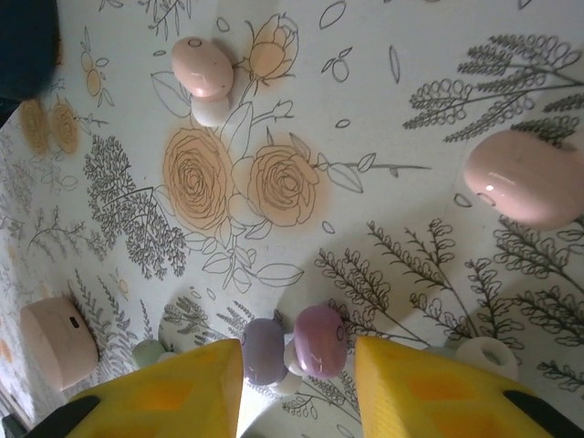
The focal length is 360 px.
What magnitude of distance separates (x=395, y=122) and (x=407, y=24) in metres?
0.022

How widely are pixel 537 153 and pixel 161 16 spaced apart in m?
0.128

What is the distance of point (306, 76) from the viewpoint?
9.9 centimetres

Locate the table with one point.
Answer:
[383, 82]

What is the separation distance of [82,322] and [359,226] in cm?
21.2

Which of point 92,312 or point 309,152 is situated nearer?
point 309,152

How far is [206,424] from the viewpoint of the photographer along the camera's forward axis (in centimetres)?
6.0

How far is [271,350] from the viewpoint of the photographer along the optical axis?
0.116m

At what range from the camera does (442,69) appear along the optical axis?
7.9cm

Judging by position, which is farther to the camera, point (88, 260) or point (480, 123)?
point (88, 260)

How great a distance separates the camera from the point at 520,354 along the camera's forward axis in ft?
0.270

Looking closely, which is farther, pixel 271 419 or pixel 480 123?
pixel 271 419

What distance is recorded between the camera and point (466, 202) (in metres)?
0.082

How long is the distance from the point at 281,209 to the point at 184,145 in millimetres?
50

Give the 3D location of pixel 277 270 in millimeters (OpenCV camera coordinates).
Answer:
(-6, 18, 121)

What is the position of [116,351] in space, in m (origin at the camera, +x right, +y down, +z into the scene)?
(-0.108, 0.081, 0.214)

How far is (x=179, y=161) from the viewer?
139mm

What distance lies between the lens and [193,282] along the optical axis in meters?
0.151
